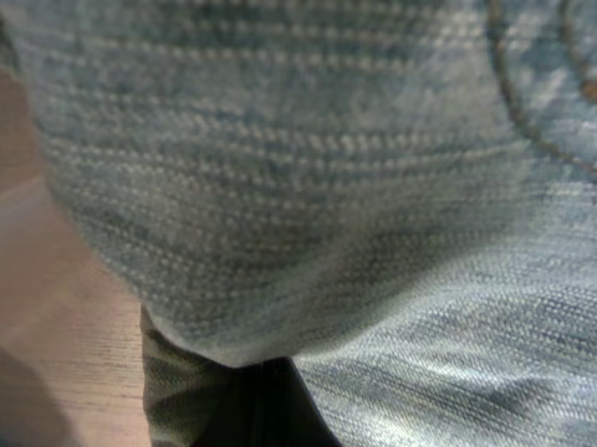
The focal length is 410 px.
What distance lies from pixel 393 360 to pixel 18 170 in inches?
6.09

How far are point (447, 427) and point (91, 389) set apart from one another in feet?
0.542

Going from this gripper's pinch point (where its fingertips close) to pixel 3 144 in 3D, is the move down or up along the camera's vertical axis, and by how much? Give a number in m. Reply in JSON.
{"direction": "up", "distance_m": 0.064}

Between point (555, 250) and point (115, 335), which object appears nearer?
point (555, 250)

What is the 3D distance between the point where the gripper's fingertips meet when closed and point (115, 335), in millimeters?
110

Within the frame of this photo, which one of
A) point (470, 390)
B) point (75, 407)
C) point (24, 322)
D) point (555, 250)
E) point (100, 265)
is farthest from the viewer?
point (75, 407)

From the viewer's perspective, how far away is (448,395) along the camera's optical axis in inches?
5.44

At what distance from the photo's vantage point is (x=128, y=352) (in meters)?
0.178

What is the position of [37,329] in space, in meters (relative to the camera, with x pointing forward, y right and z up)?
(0.185, -0.126, -0.051)

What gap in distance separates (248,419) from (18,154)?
0.139 m

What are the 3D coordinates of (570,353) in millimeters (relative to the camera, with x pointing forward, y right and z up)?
(124, 80, -39)

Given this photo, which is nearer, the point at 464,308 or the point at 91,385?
the point at 464,308

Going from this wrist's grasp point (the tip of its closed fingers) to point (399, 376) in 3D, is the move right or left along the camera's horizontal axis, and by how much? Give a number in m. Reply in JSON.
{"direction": "right", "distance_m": 0.042}

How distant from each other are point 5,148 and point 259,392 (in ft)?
0.457

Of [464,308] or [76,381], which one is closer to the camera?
[464,308]

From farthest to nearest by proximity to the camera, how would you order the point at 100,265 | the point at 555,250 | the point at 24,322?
the point at 24,322, the point at 100,265, the point at 555,250

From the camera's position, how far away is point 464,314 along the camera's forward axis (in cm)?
12.6

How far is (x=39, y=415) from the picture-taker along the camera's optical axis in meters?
0.218

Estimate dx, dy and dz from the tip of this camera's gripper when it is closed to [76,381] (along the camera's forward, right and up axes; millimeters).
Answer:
(101, -105, -47)

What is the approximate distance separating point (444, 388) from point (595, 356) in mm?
44

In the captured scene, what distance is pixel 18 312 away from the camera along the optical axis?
7.21 inches

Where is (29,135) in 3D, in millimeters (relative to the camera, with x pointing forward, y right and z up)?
(139, -98, 32)

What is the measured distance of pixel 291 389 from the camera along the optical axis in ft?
0.232

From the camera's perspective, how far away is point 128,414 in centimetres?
19.7

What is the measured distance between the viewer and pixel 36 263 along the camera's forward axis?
0.545ft

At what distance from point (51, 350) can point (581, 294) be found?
0.218 metres

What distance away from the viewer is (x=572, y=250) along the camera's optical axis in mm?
112
